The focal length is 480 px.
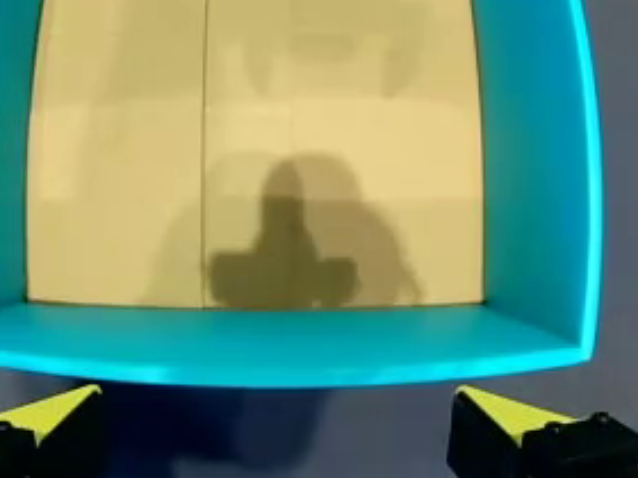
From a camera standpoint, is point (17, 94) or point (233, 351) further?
point (17, 94)

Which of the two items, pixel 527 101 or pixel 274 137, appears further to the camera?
pixel 274 137

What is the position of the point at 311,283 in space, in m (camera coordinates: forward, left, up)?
(0.346, 0.006, -0.032)

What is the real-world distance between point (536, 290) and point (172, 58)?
0.301 m

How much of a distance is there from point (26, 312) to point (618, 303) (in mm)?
483

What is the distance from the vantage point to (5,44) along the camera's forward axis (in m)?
0.276

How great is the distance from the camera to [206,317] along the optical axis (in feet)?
1.038

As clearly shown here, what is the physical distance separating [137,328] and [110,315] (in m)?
0.043

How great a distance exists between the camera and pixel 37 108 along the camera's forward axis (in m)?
0.323

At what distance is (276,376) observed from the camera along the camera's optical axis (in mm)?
212

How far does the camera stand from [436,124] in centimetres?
34.9

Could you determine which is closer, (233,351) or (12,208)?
(233,351)

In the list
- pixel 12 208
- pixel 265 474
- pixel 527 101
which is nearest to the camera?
pixel 527 101

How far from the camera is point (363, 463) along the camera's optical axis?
1.184 feet

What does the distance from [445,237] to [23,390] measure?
1.189ft

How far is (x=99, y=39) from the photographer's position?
12.74 inches

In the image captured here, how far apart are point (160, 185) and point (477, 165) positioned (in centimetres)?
23.8

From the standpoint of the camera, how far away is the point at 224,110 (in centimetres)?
33.6

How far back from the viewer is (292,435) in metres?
0.355

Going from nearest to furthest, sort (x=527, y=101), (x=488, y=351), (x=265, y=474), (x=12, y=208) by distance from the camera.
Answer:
(x=488, y=351)
(x=527, y=101)
(x=12, y=208)
(x=265, y=474)

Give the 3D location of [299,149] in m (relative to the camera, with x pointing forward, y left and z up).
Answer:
(0.342, 0.014, 0.064)

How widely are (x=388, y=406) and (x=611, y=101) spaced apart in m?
0.328

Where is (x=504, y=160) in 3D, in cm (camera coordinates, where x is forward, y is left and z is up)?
(31.8, -13.1, 5.3)
